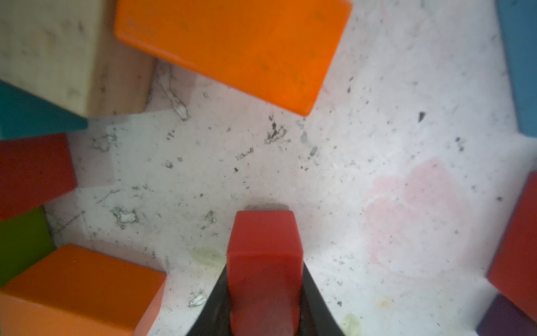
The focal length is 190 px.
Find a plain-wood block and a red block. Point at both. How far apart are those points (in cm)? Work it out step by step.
Plain-wood block: pixel (64, 58), depth ≈ 5.3 cm
Red block: pixel (265, 253), depth ≈ 7.1 cm
Difference across the image ≈ 8.2 cm
Depth difference = 7.1 - 5.3 = 1.8 cm
Straight-line distance = √(difference across the image² + depth difference²) = √(8.2² + 1.8²) = 8.4 cm
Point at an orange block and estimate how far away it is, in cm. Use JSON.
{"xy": [82, 293], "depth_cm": 8.9}
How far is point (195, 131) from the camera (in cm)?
8.7
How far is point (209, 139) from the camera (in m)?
0.09
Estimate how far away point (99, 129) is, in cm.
8.9
